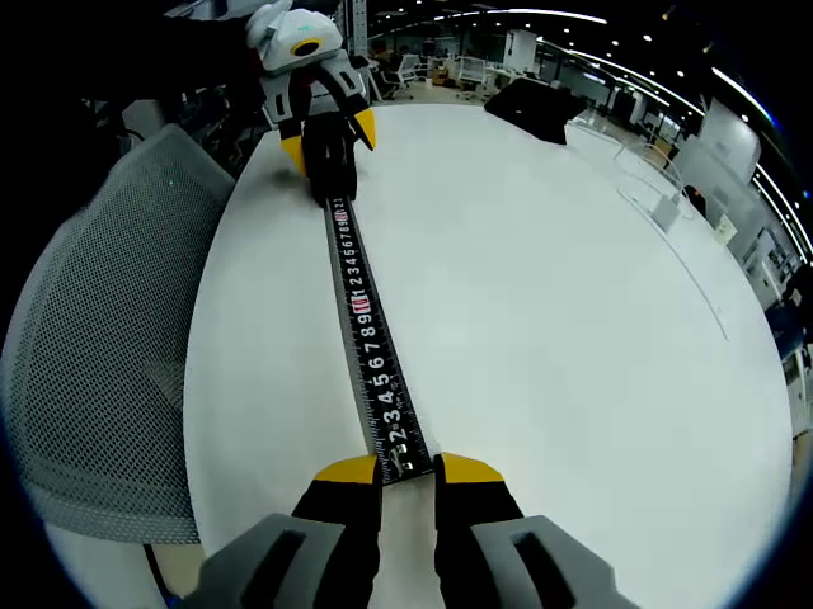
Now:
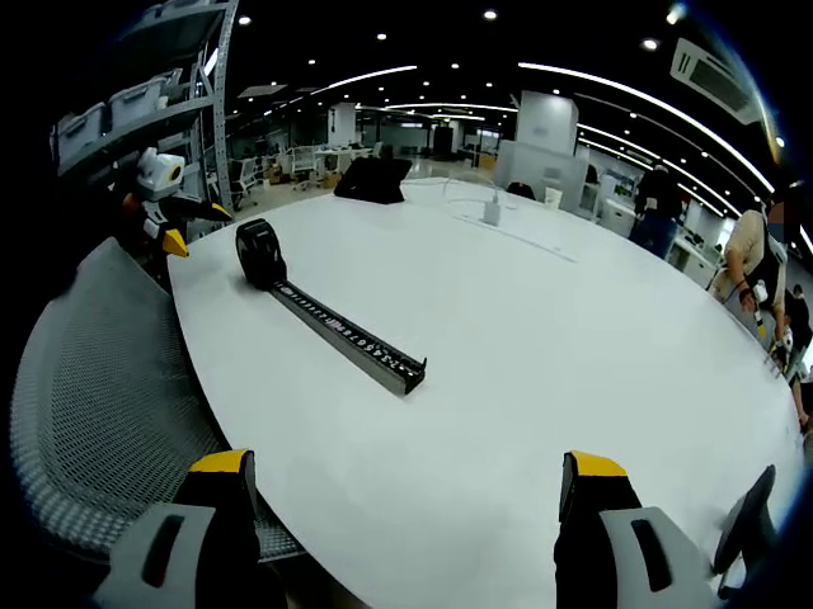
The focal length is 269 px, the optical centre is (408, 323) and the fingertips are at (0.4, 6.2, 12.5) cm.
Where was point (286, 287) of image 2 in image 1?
[344, 211]
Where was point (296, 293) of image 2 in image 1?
[349, 224]
